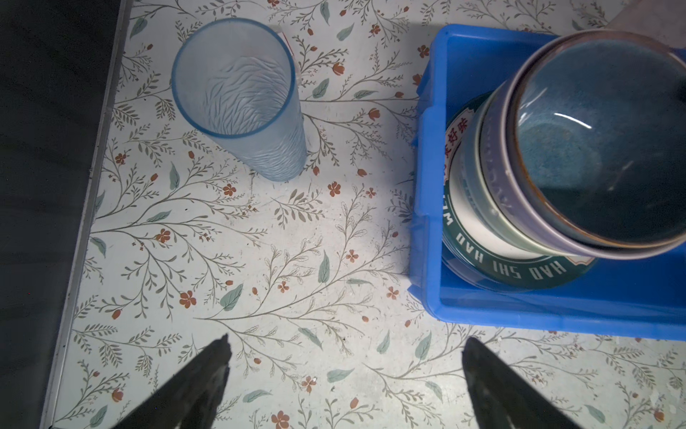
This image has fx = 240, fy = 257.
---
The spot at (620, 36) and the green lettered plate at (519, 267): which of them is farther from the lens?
green lettered plate at (519, 267)

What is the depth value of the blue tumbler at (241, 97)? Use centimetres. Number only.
23.0

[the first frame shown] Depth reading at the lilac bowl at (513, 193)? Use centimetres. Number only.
16.4

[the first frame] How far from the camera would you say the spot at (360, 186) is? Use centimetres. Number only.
29.8

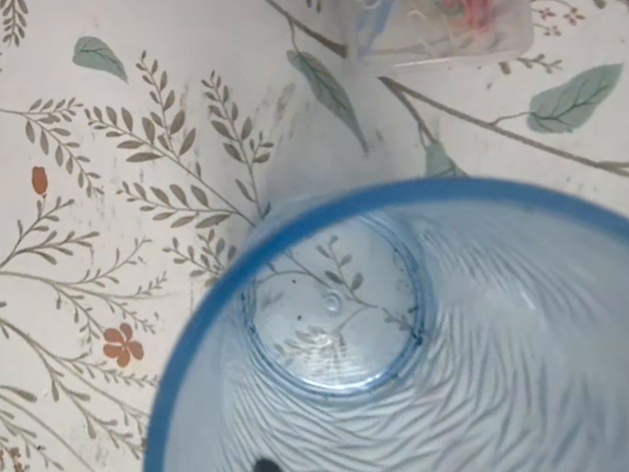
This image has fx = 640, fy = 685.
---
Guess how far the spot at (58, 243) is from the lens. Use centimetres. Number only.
22.2

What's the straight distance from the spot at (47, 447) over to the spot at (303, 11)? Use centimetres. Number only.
17.3

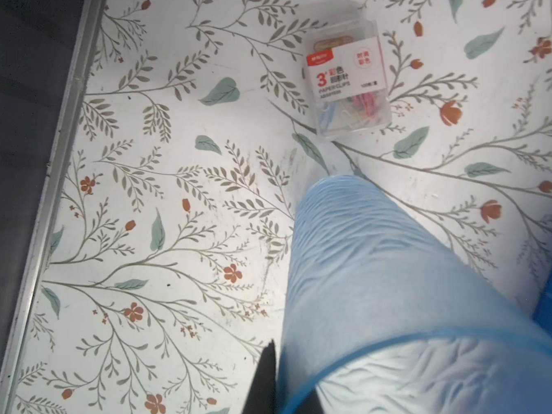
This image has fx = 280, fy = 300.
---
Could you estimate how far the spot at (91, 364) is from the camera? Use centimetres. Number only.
24.1

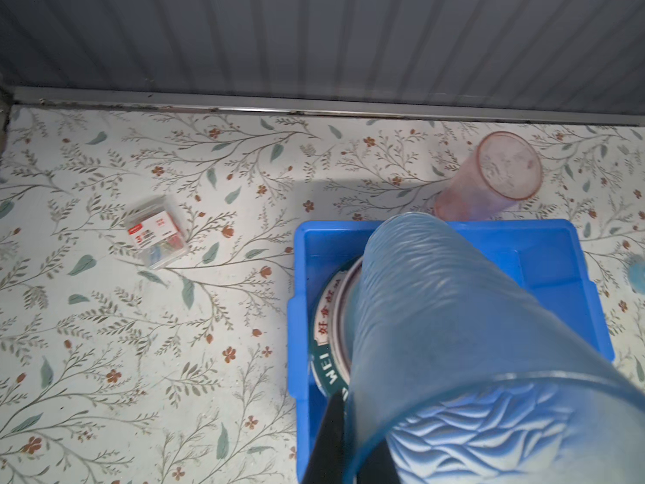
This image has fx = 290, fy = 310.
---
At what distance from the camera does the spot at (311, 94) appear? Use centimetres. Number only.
50.0

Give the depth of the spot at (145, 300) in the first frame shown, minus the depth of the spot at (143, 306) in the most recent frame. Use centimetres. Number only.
-10.8

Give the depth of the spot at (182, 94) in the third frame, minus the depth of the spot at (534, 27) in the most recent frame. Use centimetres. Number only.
-16.9

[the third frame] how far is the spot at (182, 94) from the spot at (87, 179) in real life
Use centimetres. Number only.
10.3

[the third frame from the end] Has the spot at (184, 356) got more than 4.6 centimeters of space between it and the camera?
yes

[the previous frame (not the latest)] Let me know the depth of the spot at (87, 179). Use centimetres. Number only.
23.1

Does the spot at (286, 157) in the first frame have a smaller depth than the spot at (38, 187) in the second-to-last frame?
yes

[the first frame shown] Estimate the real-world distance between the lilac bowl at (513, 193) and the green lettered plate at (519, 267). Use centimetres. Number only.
12.4

